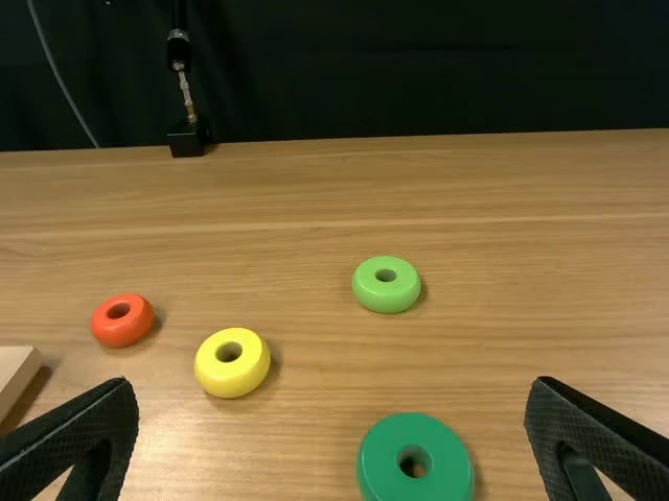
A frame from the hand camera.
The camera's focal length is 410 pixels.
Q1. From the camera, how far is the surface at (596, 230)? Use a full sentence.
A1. The camera sees the surface at (596, 230) at a depth of 383 millimetres.

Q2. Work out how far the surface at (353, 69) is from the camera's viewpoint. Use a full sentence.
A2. The estimated depth of the surface at (353, 69) from the camera is 612 millimetres.

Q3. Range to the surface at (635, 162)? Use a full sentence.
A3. The camera is separated from the surface at (635, 162) by 491 millimetres.

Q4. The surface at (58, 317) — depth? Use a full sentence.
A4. The camera depth at the surface at (58, 317) is 328 millimetres.

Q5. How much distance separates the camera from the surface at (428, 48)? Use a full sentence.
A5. The surface at (428, 48) sits 588 millimetres from the camera.

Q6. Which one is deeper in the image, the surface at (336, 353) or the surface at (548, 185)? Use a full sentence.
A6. Comparing the surface at (548, 185) with the surface at (336, 353), the object at greater depth is the surface at (548, 185).

